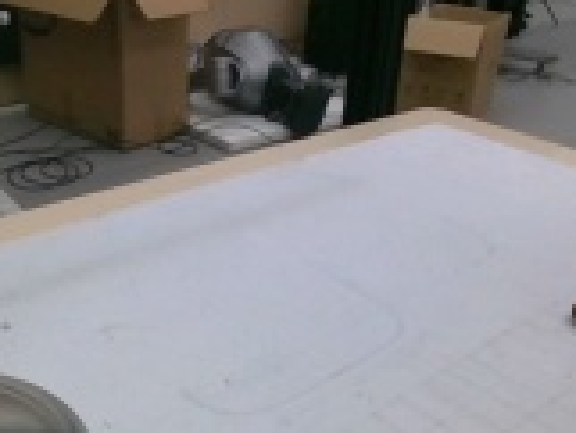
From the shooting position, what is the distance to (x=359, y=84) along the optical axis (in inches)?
70.85

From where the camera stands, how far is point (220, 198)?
597 millimetres

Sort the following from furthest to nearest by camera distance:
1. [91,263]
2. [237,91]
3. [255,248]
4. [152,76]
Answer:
[237,91]
[152,76]
[255,248]
[91,263]

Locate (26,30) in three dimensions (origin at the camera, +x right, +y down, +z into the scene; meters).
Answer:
(-0.871, -0.618, 2.528)

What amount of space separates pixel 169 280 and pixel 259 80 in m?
2.326

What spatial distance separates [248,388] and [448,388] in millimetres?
102

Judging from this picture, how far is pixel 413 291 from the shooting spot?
48.7 cm

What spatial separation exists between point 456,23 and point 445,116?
2.067 m

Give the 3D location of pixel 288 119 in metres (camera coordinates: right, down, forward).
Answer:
(-0.008, -0.332, 2.707)

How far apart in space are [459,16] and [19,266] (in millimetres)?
2823

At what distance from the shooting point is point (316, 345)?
1.395 ft

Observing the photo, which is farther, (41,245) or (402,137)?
(402,137)

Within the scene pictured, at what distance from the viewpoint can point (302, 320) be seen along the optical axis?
446 mm

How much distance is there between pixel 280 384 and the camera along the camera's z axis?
1.276 feet

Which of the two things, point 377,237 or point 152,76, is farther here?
point 152,76

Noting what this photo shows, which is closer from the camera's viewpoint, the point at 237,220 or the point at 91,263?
the point at 91,263

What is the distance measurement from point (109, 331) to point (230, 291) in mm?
82

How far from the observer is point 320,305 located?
46.2cm

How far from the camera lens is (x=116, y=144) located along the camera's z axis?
2.426 meters

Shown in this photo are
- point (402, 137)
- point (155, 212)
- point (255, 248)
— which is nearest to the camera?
point (255, 248)

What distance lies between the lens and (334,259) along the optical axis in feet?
1.698

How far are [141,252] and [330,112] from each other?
2322 millimetres

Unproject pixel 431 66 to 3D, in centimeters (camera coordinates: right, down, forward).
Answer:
(49.0, -52.2, 278.4)
